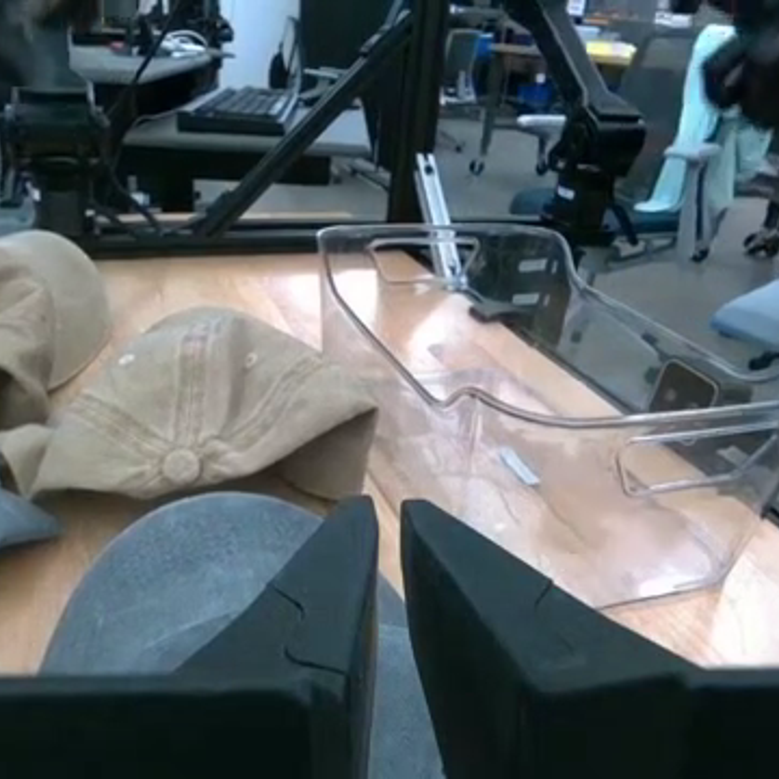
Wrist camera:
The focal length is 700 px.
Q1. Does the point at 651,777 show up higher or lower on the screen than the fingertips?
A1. lower

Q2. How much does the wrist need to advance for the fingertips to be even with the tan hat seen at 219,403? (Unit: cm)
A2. 22.4

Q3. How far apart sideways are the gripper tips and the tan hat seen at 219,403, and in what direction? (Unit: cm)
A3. left by 5.7

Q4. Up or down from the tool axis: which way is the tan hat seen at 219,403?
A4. down

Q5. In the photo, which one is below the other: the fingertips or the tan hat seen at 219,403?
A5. the fingertips

